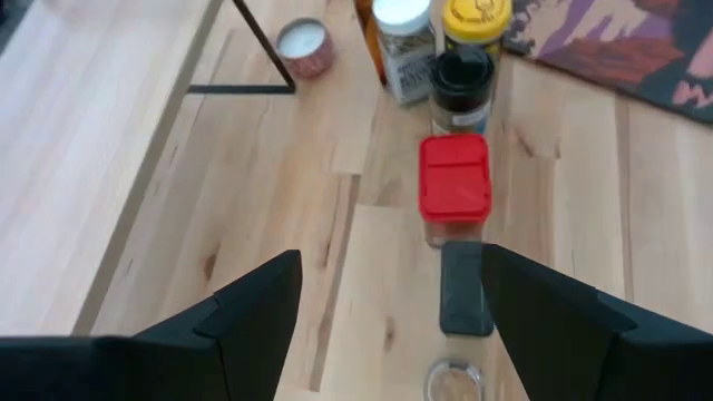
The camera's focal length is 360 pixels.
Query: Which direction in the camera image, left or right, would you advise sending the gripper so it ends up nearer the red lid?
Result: Right
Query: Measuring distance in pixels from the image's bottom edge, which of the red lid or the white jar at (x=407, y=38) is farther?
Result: The white jar
